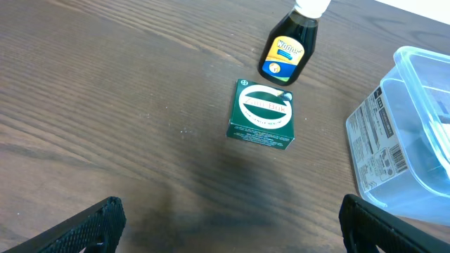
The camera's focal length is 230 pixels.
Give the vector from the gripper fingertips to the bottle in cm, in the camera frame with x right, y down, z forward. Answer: (7.0, -11.7, 15.7)
